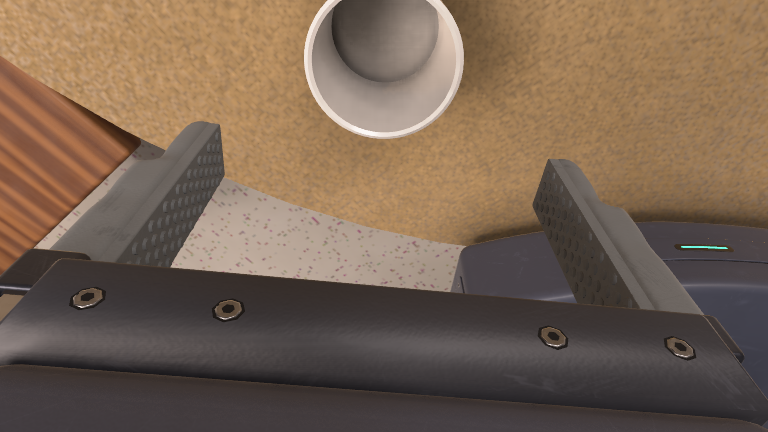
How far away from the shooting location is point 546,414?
6.1cm

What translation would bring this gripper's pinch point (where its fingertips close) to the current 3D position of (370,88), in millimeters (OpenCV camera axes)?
(-9, -70, 157)

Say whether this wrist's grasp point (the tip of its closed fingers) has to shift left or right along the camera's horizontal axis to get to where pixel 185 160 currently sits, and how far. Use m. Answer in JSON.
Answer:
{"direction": "left", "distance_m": 0.056}

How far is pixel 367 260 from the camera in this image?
1.394m

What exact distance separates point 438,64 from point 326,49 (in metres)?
0.071

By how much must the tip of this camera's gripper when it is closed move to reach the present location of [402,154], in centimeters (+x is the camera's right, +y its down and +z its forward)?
(1.5, -3.2, 21.0)

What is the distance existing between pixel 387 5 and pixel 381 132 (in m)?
0.098

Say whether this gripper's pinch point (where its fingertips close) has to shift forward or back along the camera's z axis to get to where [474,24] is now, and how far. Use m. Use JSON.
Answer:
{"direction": "forward", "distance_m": 0.154}

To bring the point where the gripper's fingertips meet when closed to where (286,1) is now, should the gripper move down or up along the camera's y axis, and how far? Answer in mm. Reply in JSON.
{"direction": "up", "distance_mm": 125}

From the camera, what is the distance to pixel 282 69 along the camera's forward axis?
335 mm

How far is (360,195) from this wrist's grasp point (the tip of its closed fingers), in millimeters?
232

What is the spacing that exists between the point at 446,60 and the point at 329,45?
0.261 feet

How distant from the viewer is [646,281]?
0.107 m

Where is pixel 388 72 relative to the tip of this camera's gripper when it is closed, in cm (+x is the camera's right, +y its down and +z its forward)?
(0.3, -8.4, 16.7)

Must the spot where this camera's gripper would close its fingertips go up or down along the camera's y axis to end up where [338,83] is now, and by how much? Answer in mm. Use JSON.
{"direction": "up", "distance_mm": 66}

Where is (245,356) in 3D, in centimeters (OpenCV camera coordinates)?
(-1.9, 1.9, 6.4)

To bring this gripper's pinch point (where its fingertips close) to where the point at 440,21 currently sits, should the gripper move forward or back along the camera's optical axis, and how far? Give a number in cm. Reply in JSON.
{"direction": "forward", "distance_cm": 13.3}

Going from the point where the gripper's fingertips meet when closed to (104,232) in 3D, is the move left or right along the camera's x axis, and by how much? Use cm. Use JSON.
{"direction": "left", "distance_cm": 6.1}

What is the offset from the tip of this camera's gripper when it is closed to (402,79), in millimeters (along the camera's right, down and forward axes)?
(13, -80, 169)

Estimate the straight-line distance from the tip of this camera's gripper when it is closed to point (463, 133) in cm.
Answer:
21.3
